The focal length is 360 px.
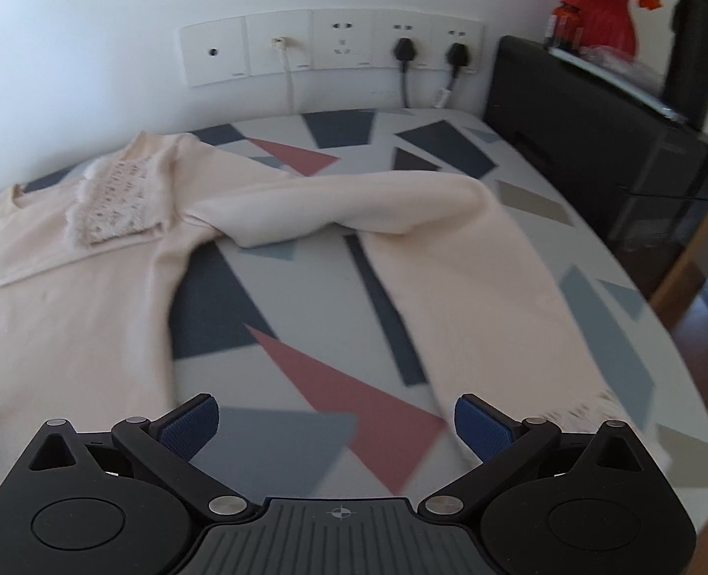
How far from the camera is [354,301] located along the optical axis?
25.9cm

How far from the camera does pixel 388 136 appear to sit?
0.436 metres

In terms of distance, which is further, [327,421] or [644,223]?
[644,223]

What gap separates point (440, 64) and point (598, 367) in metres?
0.467

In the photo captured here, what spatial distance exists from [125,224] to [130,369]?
0.440ft

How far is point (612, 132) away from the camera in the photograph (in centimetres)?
29.6

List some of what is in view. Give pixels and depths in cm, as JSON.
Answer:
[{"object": "bed", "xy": [335, 361], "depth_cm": 22.6}]

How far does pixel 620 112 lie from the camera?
0.276 m

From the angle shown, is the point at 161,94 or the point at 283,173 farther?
the point at 161,94

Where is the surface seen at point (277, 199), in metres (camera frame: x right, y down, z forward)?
(-0.058, -0.068, 0.276)

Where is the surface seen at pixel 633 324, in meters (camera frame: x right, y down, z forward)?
(0.247, 0.028, 0.256)

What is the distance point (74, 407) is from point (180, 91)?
1.392 feet

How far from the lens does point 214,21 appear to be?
1.175ft

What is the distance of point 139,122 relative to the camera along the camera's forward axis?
0.424 metres

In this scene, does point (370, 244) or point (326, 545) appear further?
point (370, 244)

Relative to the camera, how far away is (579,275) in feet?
0.952

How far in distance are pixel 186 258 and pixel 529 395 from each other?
0.864 ft

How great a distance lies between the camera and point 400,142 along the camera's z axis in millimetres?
427
